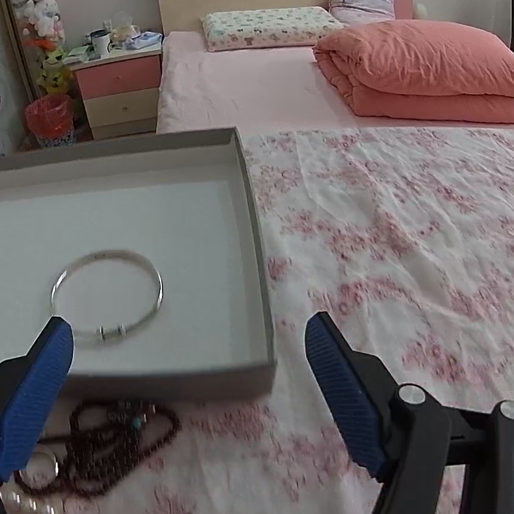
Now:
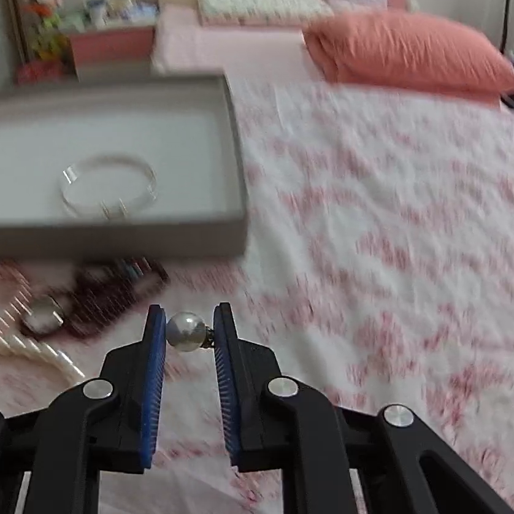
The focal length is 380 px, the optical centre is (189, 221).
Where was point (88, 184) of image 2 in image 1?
[85, 291]
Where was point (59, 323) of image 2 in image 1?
[58, 477]
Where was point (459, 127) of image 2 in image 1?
[500, 166]
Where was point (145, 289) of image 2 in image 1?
[154, 440]
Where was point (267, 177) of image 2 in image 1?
[294, 272]
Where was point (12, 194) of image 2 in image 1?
[0, 301]
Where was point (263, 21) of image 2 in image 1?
[271, 40]
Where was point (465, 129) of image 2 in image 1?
[507, 168]
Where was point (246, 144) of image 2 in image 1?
[267, 224]
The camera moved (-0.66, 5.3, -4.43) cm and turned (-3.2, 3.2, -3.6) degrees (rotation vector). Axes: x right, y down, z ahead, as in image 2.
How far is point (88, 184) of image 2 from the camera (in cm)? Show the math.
Match in image 1: (85, 291)
Lens distortion: small
With the camera's turn undone = (85, 291) rotated by (3.2, -3.2, 3.6) degrees = (59, 263)
Disparity in y = 263 - 184 = 79 px
Pixels from centre = 263 - 221 = 42 px
Depth = (focal length * move down - pixels from centre * move ahead) / disparity = (380 * 5.3 - 42 * (-4.43)) / 79 = (2014 - (-186.06)) / 79 = 2200.06 / 79 = 27.8 cm
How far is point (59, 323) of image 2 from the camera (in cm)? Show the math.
Match in image 1: (58, 477)
Lens distortion: too large to triangulate
Depth: about 18.3 cm
